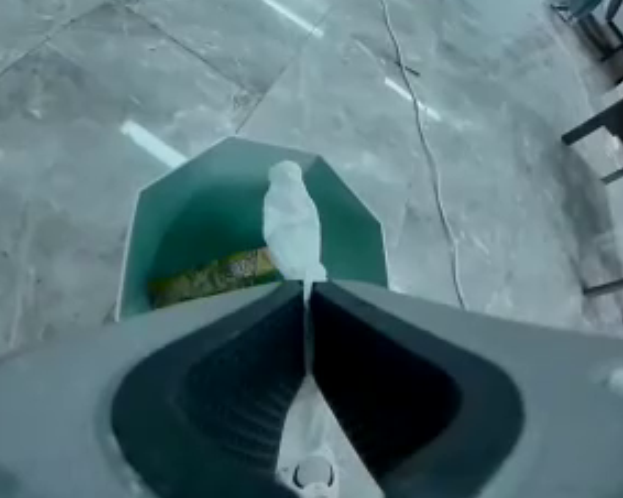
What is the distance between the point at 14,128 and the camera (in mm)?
402

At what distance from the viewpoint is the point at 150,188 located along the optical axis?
236 mm

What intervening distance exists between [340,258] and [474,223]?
631 mm

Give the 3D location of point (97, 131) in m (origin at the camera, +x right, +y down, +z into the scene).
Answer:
(-0.357, -0.170, 0.470)

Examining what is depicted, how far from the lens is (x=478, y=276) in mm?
813

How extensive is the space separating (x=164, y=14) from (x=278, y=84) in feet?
1.00

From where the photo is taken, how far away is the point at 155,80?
0.53 m

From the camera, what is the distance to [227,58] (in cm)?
60.5

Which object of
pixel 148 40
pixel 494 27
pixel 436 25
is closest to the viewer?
pixel 148 40

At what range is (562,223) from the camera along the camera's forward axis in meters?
1.10

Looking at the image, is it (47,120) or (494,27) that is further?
(494,27)

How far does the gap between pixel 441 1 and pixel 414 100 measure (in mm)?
806

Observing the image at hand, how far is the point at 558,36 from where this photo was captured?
2.15 metres

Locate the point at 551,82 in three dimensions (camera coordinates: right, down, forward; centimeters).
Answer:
(145.0, -85.4, 154.9)

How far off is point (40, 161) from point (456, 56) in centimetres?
132.9

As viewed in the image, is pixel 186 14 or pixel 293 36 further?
pixel 293 36

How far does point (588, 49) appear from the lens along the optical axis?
2.79m
